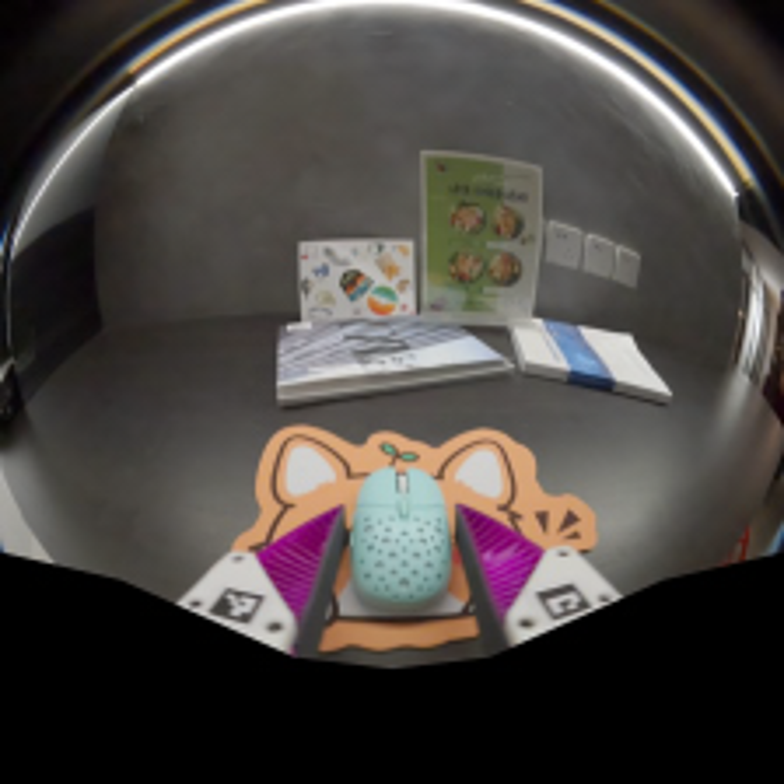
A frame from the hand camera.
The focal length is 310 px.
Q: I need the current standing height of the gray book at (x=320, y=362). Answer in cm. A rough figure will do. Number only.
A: 2
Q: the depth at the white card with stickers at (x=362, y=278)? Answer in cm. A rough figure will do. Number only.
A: 52
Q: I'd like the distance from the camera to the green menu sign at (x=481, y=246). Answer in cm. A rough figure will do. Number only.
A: 46
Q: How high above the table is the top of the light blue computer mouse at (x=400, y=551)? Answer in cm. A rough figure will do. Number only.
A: 4
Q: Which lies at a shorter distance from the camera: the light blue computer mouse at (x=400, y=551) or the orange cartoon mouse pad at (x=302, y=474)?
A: light blue computer mouse
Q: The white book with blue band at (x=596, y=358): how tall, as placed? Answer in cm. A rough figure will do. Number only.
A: 3
